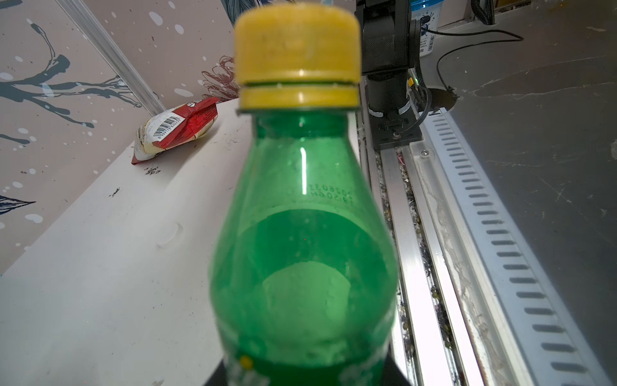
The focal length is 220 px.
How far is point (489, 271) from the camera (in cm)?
19.6
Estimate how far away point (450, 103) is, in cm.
35.9
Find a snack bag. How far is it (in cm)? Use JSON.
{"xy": [185, 122], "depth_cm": 44.9}
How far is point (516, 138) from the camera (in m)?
0.277
